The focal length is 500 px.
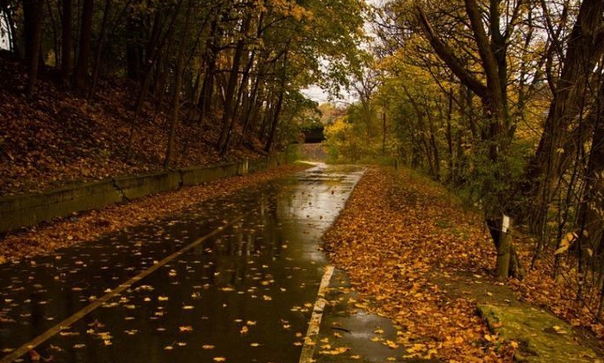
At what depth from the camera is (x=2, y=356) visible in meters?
5.05

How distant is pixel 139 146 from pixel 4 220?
32.0ft

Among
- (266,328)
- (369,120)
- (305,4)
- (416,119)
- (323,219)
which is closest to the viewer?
(266,328)

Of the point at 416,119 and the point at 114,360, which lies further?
the point at 416,119

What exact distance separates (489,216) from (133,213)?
9.22 meters

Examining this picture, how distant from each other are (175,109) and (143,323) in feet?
41.9

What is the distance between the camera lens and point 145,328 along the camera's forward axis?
5.88m

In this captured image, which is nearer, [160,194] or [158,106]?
[160,194]

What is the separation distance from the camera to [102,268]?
839 cm

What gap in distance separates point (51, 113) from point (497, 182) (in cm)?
1455

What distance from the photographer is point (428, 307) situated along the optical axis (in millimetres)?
7003

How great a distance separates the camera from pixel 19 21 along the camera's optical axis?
26.0 meters

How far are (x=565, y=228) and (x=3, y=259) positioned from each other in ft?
32.0

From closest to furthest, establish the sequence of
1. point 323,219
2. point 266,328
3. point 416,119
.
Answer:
point 266,328
point 323,219
point 416,119

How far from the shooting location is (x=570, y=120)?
8.25 metres

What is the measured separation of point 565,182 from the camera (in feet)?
24.8

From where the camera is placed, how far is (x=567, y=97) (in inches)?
335

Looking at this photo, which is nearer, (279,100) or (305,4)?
(305,4)

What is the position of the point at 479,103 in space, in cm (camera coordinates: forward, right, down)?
(2239, 802, -350)

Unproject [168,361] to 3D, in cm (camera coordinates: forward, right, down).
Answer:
(504, -133, 179)

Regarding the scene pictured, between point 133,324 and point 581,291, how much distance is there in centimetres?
645

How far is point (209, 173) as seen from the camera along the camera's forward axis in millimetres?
22611

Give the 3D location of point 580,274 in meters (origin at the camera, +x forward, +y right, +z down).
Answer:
(8.01, 4.51, 1.51)
